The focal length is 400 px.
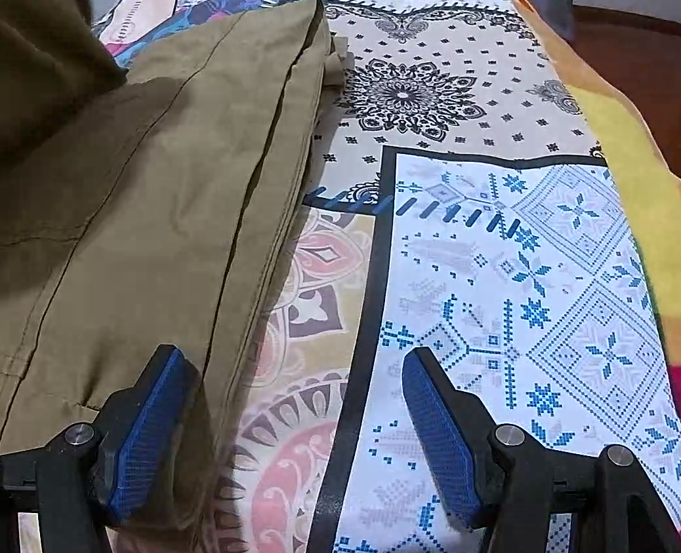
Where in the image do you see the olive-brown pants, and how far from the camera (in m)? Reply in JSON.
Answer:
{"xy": [147, 189], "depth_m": 0.151}

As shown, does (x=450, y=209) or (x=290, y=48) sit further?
(x=290, y=48)

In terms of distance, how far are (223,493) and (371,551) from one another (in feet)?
0.161

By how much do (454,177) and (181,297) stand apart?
0.460 ft

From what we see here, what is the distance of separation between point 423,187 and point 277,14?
17.0cm

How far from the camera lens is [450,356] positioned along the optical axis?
0.140 meters

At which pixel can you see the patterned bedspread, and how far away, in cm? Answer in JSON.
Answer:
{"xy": [534, 241], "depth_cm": 17.1}

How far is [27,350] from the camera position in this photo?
0.108 metres

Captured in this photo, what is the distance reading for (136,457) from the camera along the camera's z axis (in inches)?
2.73

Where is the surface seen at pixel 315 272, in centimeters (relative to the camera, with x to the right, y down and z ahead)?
(-0.9, -0.1, 15.3)

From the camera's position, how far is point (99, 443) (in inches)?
2.55

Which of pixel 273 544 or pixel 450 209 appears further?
pixel 450 209

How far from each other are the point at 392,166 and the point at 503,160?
2.54 inches

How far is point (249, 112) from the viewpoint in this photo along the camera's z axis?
0.181 meters

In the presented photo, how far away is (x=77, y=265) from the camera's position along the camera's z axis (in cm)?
12.7

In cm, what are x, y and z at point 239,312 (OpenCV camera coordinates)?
(-3.3, 1.2, 13.1)

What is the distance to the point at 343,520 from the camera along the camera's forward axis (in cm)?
10.6

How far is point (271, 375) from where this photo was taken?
131 millimetres

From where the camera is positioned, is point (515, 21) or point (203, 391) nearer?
point (203, 391)
